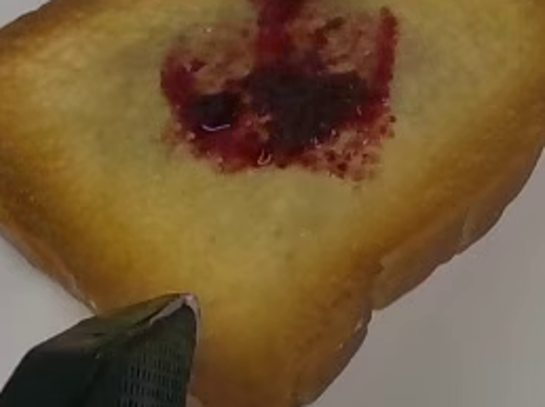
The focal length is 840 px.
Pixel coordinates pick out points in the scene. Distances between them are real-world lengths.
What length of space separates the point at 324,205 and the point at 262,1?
61 millimetres

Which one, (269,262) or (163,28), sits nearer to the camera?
(269,262)

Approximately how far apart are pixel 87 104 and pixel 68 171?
18 millimetres

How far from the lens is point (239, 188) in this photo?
171 millimetres

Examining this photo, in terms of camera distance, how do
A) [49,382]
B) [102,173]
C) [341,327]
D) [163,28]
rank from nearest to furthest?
1. [49,382]
2. [341,327]
3. [102,173]
4. [163,28]

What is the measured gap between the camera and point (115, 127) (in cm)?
18.3

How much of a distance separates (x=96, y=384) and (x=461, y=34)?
0.143 metres

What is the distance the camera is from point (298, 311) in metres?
0.154

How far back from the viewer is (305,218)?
16.6cm

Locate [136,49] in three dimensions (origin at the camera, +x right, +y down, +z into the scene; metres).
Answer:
(-0.029, -0.034, 0.196)

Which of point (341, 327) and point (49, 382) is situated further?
point (341, 327)

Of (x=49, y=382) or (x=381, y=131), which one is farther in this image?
(x=381, y=131)

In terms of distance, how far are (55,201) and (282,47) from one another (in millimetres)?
60

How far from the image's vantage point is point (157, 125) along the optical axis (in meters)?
0.182

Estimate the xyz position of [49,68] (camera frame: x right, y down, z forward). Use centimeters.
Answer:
(-4.7, -2.9, 19.3)

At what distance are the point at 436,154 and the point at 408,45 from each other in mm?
33

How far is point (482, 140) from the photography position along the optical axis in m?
0.175

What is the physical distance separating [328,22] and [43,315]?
0.295ft

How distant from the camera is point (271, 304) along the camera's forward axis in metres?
0.155

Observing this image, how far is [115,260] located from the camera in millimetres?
164

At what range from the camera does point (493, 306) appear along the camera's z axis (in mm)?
171

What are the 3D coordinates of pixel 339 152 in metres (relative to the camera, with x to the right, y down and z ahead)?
(0.014, -0.010, 0.174)

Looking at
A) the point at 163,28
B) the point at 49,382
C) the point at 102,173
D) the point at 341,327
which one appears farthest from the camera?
the point at 163,28
